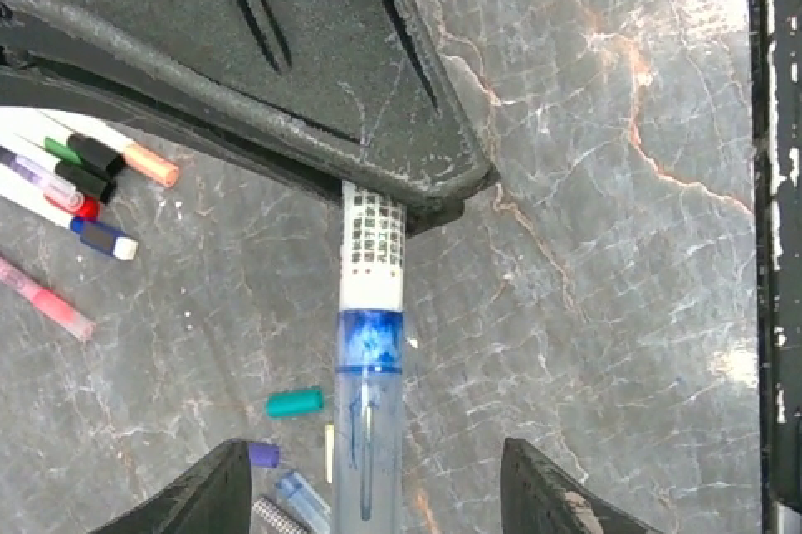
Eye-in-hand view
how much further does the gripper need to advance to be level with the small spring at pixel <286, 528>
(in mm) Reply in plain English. Along the gripper's pointing direction, the small spring at pixel <286, 528> lies ahead of the fingertips by 107 mm.
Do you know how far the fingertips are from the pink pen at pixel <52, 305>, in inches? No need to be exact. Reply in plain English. The separation between the fingertips and the pink pen at pixel <52, 305> measures 13 in.
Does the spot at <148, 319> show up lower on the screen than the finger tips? No.
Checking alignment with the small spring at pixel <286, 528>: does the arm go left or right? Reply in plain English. To center on the small spring at pixel <286, 528>, the arm must translate left.
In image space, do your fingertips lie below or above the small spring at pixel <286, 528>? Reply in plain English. In the shot, the fingertips are above the small spring at pixel <286, 528>.
